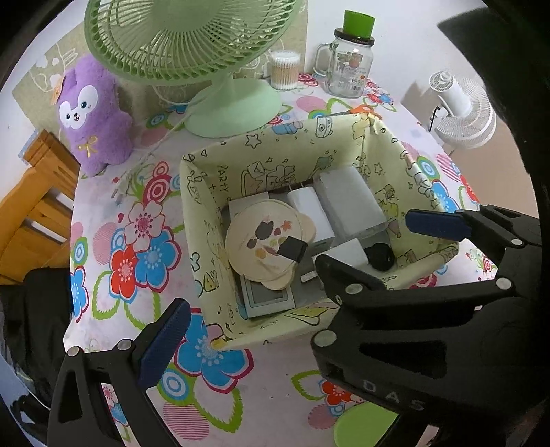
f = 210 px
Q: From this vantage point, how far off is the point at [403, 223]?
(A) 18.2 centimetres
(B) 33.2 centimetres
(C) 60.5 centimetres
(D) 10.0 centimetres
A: A
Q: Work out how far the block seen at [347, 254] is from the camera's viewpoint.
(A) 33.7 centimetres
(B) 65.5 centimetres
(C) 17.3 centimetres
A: C
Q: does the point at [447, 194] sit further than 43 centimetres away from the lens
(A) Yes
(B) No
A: B
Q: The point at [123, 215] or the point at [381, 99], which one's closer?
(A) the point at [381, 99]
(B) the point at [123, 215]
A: B
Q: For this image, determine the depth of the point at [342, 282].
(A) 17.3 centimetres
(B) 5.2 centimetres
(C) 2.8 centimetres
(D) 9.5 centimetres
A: D
